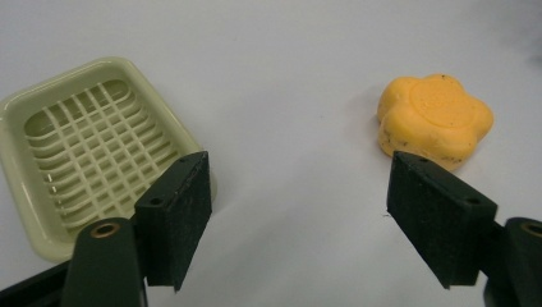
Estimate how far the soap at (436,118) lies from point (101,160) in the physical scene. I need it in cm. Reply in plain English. I'd say 19.4 centimeters.
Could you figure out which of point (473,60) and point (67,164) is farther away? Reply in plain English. Probably point (473,60).
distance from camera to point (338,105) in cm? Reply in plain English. About 20.6 centimeters from the camera.
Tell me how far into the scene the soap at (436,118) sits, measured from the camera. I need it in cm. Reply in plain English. 15.7 centimeters, roughly.
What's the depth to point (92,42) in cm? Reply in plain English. I'd say 24.2 centimeters.
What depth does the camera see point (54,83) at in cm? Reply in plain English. Approximately 17.2 centimeters.
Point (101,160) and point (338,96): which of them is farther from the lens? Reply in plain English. Point (338,96), by depth.
